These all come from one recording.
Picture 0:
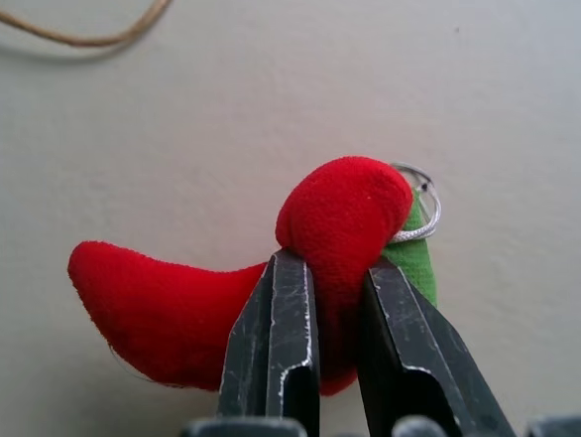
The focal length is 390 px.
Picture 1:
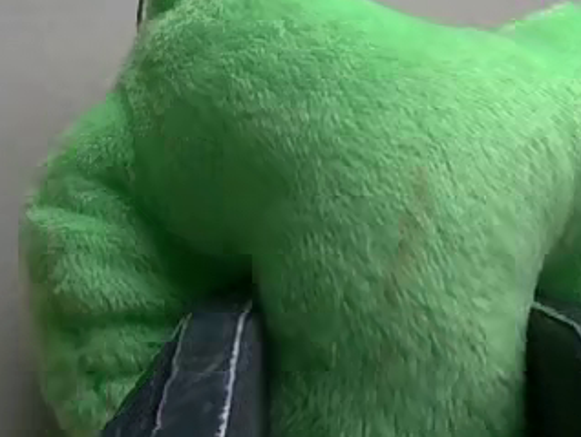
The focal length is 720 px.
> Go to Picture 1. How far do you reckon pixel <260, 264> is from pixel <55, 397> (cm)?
3.7 centimetres
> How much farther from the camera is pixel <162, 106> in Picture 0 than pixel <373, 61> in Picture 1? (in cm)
5.8 centimetres
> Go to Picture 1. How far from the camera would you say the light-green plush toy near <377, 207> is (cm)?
7.7 centimetres
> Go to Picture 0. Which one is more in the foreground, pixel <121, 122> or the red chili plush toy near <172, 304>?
The red chili plush toy near <172, 304>
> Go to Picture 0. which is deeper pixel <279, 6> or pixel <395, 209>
Pixel <279, 6>
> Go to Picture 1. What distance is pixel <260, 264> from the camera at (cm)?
8.4 centimetres
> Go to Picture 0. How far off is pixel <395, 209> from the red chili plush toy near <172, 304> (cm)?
5.4 centimetres
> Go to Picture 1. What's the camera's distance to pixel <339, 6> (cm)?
9.2 centimetres
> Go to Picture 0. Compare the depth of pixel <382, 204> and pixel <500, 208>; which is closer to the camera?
Pixel <382, 204>
